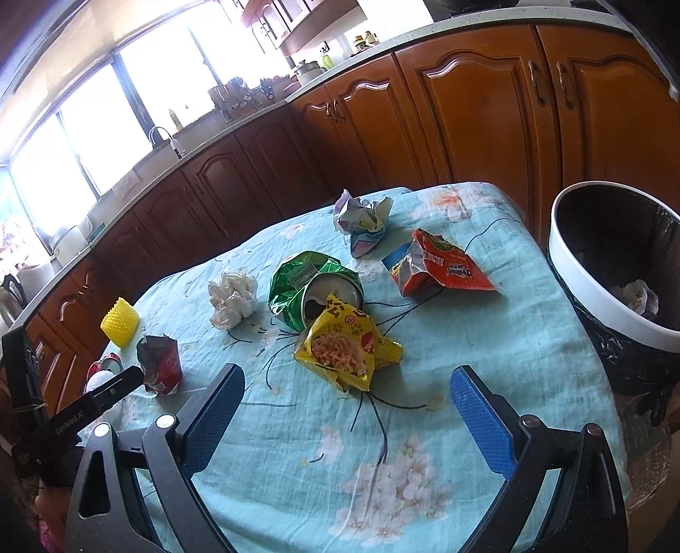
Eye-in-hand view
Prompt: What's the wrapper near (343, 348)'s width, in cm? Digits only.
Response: 4.5

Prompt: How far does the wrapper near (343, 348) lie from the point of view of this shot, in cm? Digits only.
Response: 14.8

